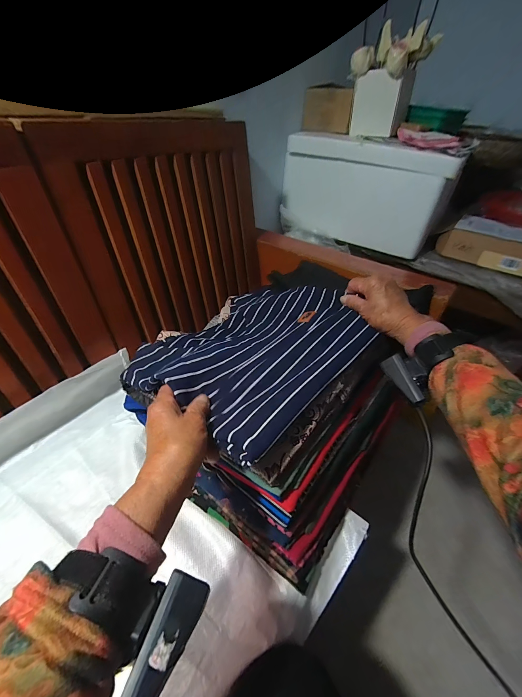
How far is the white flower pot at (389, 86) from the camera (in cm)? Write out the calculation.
Edges: (424, 19), (370, 138)
Physical span ≈ 37.0 cm
Span in pixels = √((424 - 370)² + (138 - 19)²) = 131 px
Focal length ≈ 290 px
Depth = focal length × physical span / span in pixels = 290 × 37.0 / 131 = 81.9 cm
